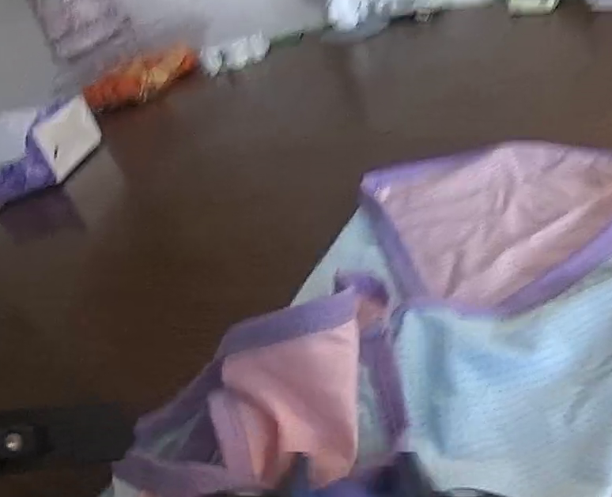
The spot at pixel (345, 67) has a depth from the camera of 56 cm.
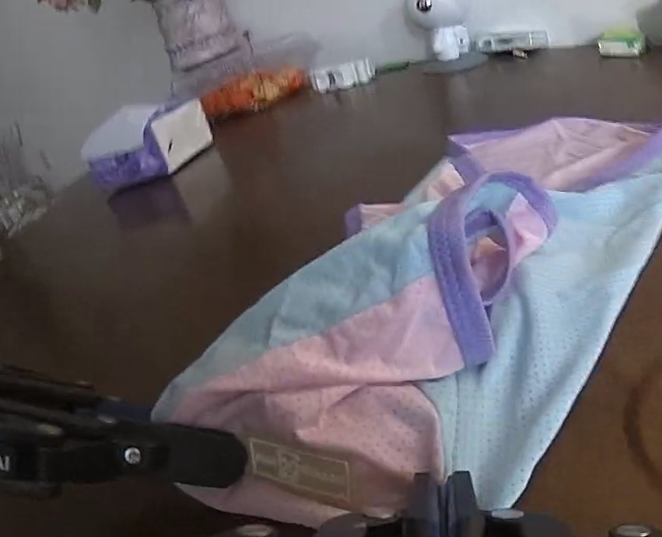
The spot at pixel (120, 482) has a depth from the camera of 22 cm.
